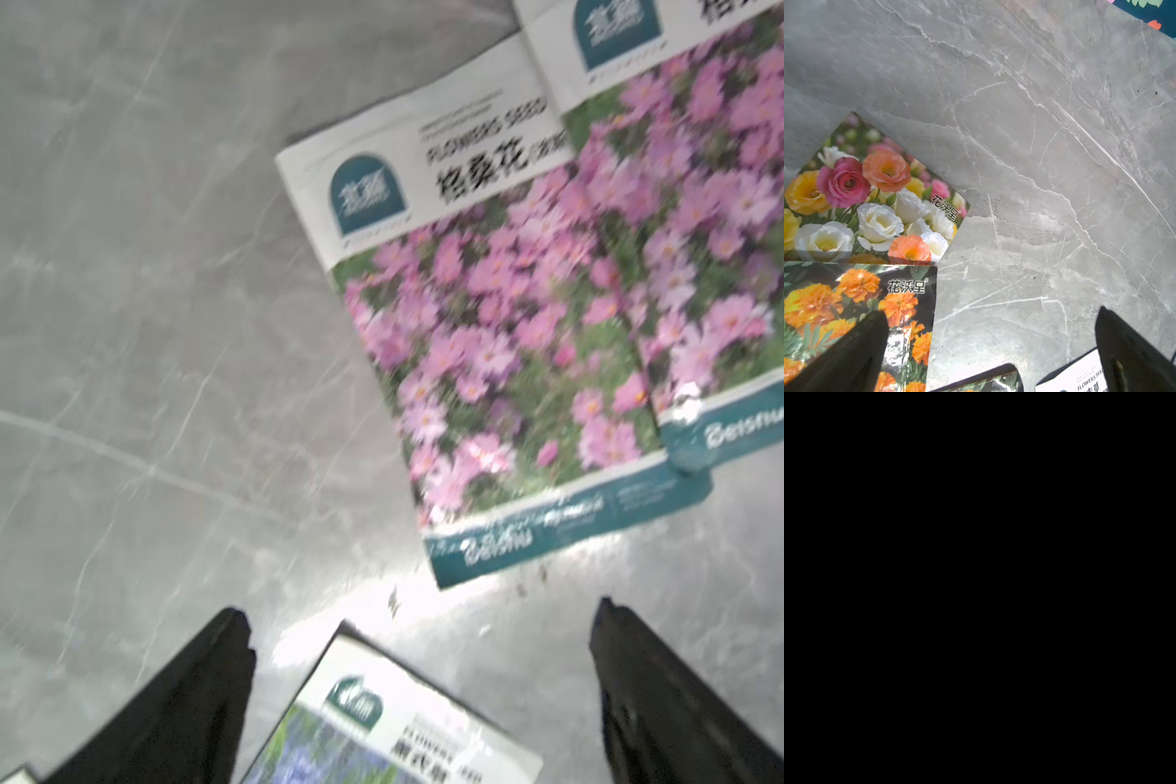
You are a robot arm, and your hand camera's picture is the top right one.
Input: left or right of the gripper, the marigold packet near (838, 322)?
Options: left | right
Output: left
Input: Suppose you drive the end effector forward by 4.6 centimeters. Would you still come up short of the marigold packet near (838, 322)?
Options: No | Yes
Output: No
